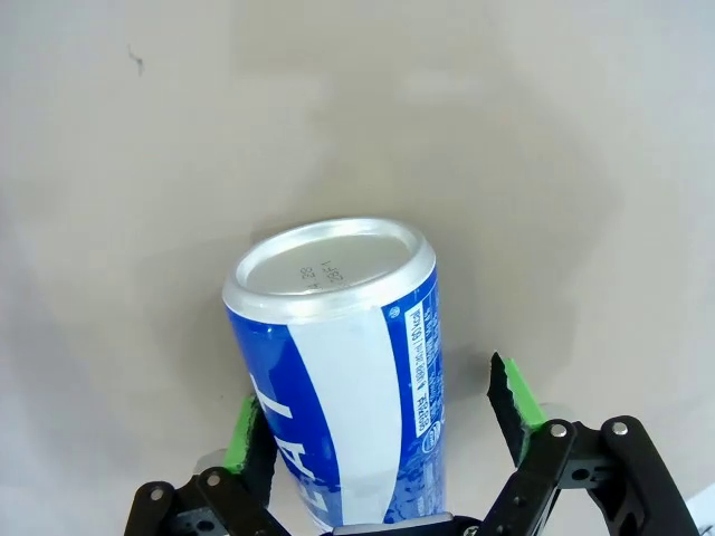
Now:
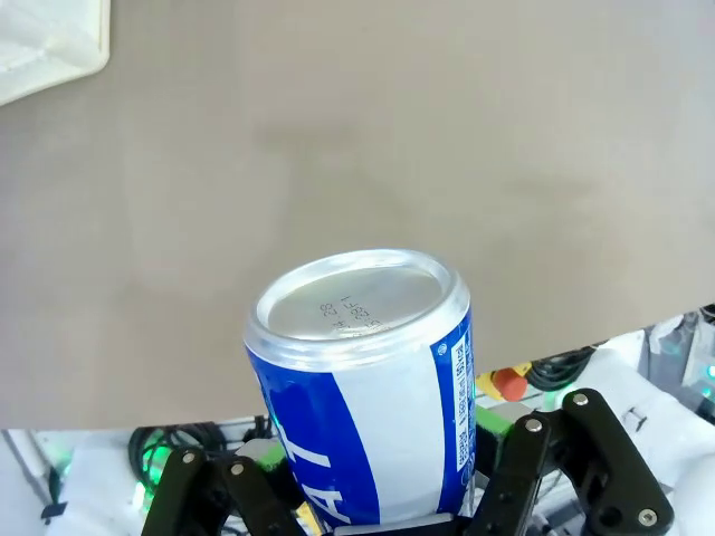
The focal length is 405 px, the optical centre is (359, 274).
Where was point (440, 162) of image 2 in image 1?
[497, 457]
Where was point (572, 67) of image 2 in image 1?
out of view
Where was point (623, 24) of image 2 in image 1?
out of view
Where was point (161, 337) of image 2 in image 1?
out of view
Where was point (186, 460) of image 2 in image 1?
on the gripper
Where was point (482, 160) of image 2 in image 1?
hidden
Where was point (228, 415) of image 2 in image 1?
out of view
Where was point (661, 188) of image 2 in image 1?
out of view
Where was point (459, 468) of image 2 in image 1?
on the gripper
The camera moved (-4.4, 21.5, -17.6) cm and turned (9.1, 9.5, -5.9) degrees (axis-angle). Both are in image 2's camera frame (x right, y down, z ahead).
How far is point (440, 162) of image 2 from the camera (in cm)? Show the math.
Same point in image 1: (497, 457)
Lens distortion: too large to triangulate
Depth by eye ≈ 33.8 cm
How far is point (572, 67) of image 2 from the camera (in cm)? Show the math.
Same point in image 1: out of view, so can't triangulate
Depth by eye ≈ 33.5 cm
